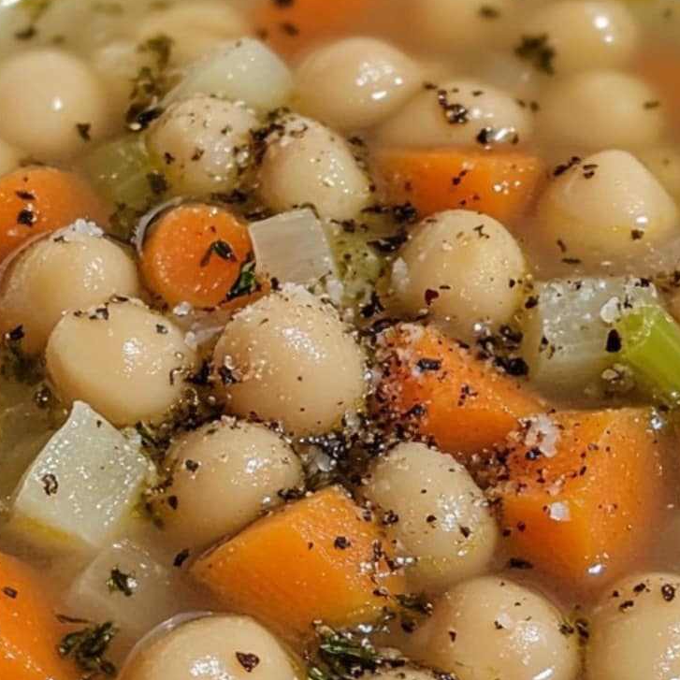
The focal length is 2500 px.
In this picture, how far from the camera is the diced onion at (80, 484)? 180 millimeters from the camera.
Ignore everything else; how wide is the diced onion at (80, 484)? roughly 10 millimeters
